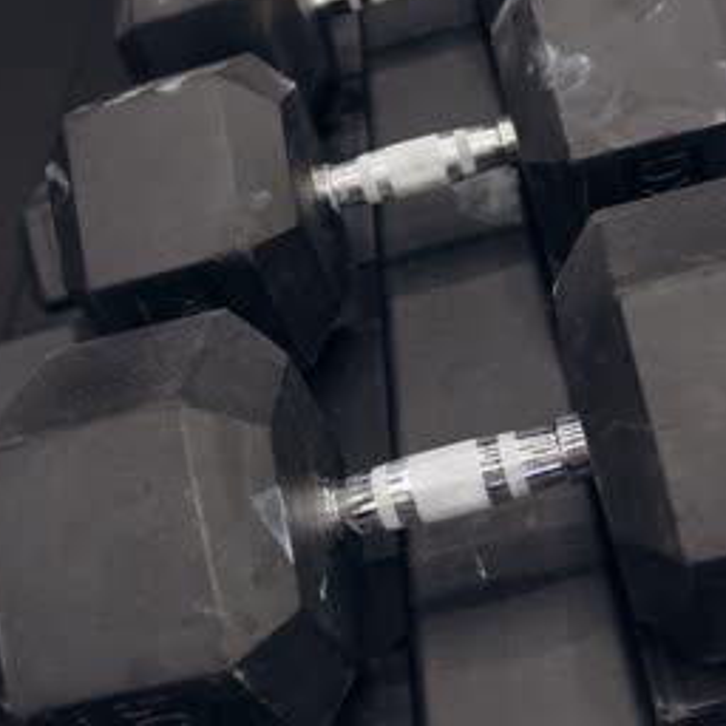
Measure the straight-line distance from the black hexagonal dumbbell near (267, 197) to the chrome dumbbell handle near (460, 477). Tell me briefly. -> Straight line: 19.4 cm.
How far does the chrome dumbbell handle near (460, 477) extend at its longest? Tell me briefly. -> It's 12.3 cm long.
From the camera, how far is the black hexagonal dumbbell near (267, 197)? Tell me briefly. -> Depth: 77.8 cm.
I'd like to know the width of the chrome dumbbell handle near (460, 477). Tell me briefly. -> 3.2 cm, roughly.
